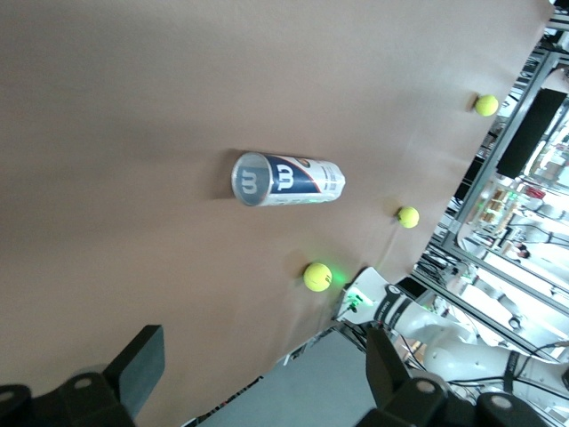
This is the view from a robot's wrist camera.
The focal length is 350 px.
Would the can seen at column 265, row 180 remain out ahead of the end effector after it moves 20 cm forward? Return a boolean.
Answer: True
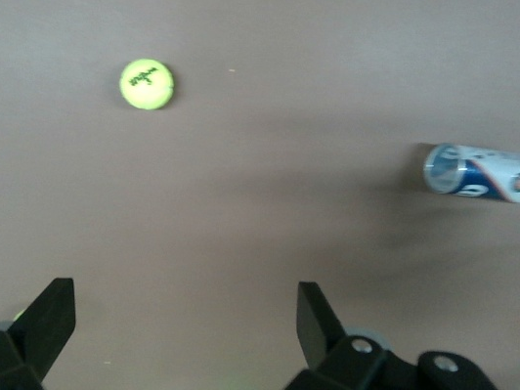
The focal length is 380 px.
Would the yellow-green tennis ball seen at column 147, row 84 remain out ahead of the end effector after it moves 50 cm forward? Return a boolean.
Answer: False
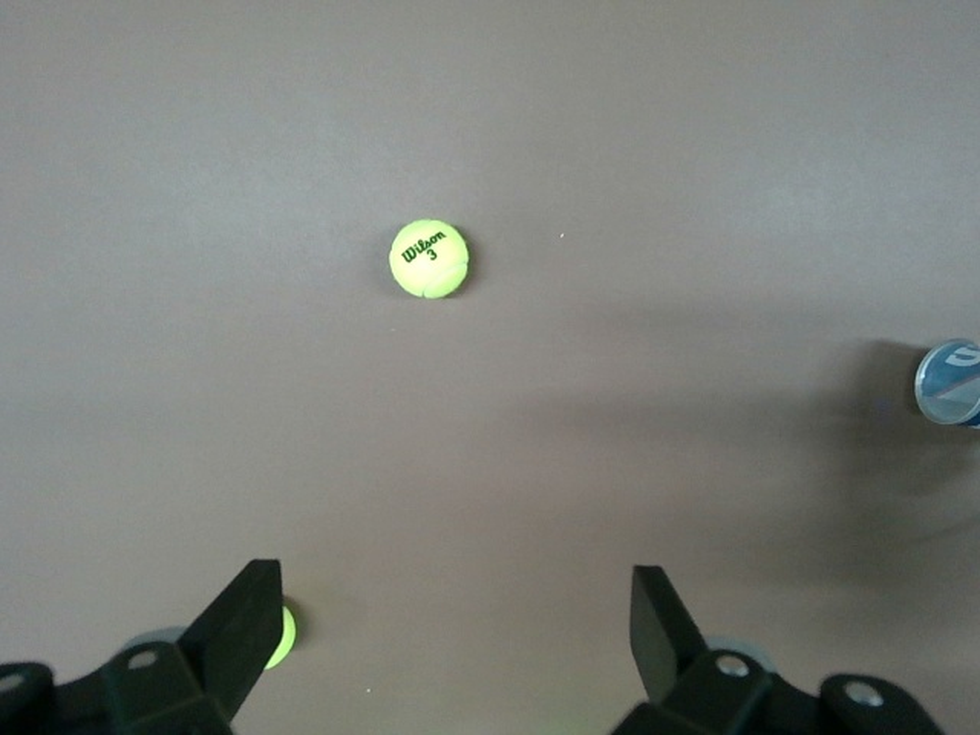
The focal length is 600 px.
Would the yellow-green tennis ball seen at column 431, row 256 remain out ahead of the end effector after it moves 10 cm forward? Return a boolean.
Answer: True
